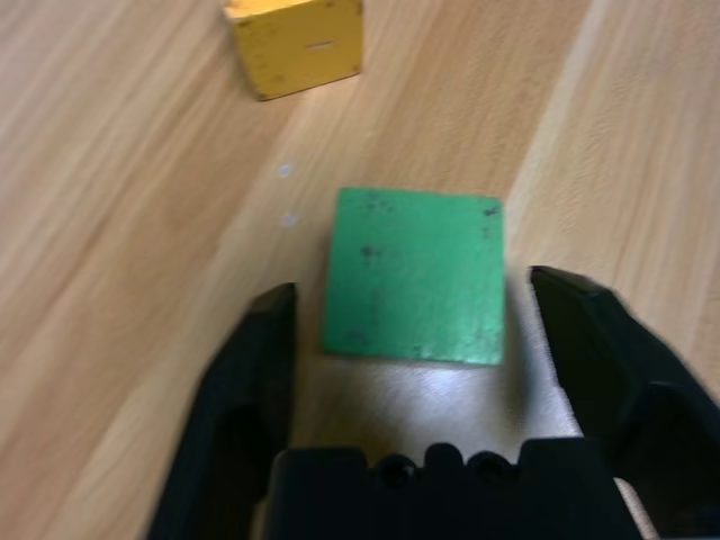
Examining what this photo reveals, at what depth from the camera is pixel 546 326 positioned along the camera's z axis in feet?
0.37

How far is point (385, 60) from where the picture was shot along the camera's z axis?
0.539 ft

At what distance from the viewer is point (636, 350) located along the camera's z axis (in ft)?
0.26

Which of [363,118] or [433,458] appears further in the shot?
[363,118]

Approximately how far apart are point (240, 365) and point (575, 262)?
0.11 meters

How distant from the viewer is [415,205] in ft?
0.35

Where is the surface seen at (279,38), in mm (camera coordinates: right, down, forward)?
(-24, -71, 134)

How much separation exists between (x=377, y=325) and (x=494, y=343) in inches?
1.03

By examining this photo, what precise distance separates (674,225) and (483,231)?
88 millimetres

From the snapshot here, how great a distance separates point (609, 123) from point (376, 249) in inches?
4.42

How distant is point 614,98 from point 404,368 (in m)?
0.12

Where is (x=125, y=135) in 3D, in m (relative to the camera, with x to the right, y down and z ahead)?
(-0.083, -0.048, 0.157)

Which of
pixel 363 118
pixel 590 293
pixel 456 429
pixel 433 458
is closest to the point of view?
pixel 433 458

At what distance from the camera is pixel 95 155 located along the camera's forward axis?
6.10 inches

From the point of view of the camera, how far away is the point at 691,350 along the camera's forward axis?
138 mm

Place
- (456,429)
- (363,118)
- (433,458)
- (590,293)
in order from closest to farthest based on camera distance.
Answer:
(433,458) < (590,293) < (456,429) < (363,118)

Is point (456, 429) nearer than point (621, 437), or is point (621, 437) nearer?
point (621, 437)

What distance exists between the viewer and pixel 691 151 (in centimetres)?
15.5

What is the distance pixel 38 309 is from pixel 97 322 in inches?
0.80

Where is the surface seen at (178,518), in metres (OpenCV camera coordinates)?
(-0.025, 0.034, 0.060)

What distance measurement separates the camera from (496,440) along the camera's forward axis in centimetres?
13.2

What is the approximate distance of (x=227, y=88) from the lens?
0.16 metres

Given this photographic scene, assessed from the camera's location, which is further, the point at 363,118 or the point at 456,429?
the point at 363,118
